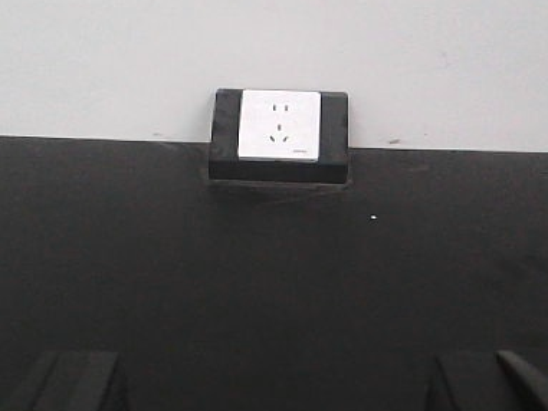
Input: Estimate depth: the spot at pixel (171, 151). Reply in plain English.
Output: The depth of the spot at pixel (171, 151) is 81.2 cm.
Input: Tell me the distance from the viewpoint to the spot at pixel (327, 403). Reply in plain English.
Output: Relative to the camera, the spot at pixel (327, 403) sits at a depth of 48.7 cm.
Input: What's the distance to the spot at pixel (495, 150) from the camera position? Reply in plain English.
Output: The scene depth at the spot at pixel (495, 150) is 81.7 cm.
